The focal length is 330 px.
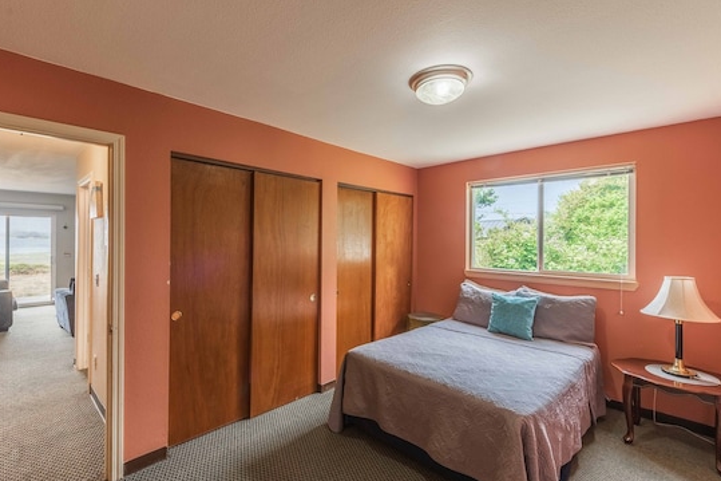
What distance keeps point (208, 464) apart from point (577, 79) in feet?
11.0

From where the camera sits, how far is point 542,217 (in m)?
3.61

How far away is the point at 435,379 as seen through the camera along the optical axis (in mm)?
2167

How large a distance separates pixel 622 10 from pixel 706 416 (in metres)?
3.05

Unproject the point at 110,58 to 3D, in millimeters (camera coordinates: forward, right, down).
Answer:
(1741, -1357, -983)

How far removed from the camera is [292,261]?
3064 mm

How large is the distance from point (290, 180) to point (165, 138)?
1083mm

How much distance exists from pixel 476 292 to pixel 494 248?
62 cm

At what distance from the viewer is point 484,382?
212cm

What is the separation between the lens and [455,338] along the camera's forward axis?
305 cm

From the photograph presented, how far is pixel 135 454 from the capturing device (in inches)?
81.6

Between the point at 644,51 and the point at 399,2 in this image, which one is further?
the point at 644,51

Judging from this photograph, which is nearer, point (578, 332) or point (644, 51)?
point (644, 51)

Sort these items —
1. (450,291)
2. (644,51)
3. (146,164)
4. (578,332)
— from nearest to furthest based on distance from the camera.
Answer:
(644,51), (146,164), (578,332), (450,291)

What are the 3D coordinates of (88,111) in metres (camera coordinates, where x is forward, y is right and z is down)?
(1.89, -1.61, -0.76)

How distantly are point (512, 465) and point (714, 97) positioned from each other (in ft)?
8.75

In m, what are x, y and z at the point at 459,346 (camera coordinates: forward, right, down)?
(2.82, 0.81, 0.87)

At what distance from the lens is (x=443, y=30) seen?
1.56m

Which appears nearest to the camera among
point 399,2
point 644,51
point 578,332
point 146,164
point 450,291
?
point 399,2

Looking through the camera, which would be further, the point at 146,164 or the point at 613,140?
the point at 613,140

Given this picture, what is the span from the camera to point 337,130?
299cm

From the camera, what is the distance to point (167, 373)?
2.24 metres

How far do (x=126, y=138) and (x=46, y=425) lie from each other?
93.4 inches
